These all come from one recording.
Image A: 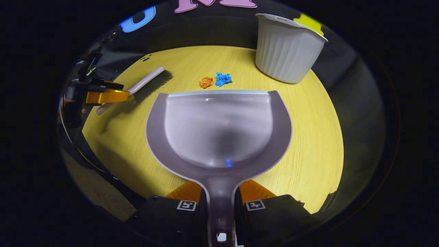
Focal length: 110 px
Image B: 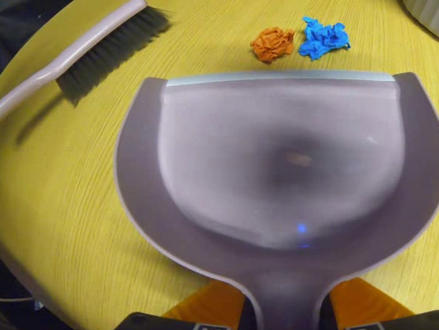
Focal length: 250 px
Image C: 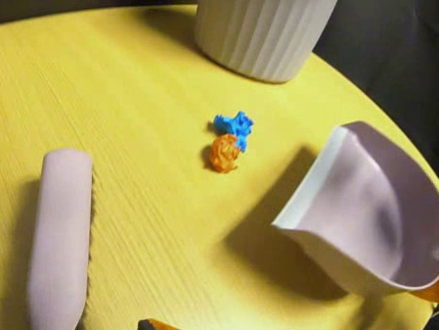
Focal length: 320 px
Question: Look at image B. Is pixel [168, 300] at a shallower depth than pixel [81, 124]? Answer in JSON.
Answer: {"estimate": true}

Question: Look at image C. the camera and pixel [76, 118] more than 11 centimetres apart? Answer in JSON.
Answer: {"estimate": true}

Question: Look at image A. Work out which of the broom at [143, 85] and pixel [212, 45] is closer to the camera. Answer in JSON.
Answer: {"estimate": "broom at [143, 85]"}

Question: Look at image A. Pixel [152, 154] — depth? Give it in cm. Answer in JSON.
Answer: {"estimate_cm": 11.4}

